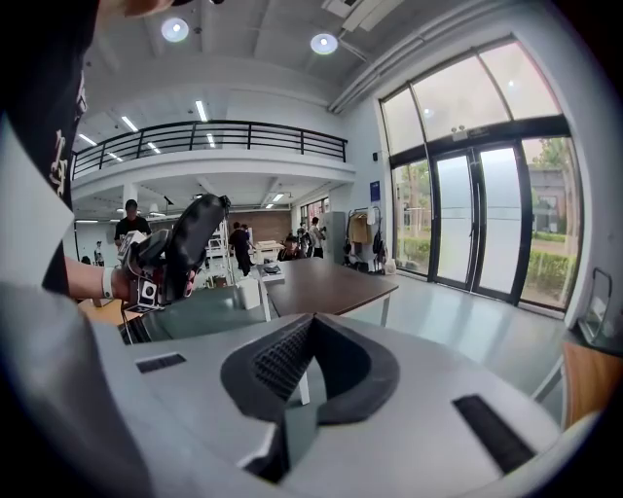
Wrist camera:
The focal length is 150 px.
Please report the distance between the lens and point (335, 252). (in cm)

approximately 421.5 centimeters

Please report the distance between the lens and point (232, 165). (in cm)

approximately 259.3 centimeters

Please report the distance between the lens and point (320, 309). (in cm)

approximately 72.4 centimeters

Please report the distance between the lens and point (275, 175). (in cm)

approximately 310.6 centimeters

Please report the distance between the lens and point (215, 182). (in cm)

approximately 362.8 centimeters

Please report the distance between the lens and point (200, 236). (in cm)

approximately 21.4 centimeters

